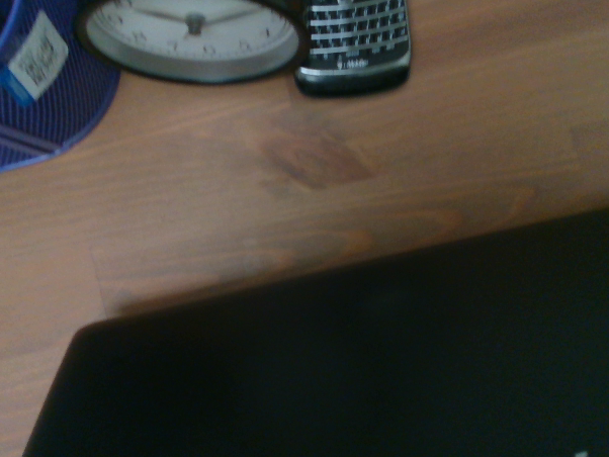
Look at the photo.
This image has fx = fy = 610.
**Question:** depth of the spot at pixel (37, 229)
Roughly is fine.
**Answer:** Around 31 centimetres

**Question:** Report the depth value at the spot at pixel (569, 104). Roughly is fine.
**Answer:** Around 32 centimetres

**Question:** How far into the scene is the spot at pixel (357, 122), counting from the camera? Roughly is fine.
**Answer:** Around 31 centimetres

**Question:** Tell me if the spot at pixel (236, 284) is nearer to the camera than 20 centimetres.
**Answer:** No

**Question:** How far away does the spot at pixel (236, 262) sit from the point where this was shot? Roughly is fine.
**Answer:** Around 31 centimetres

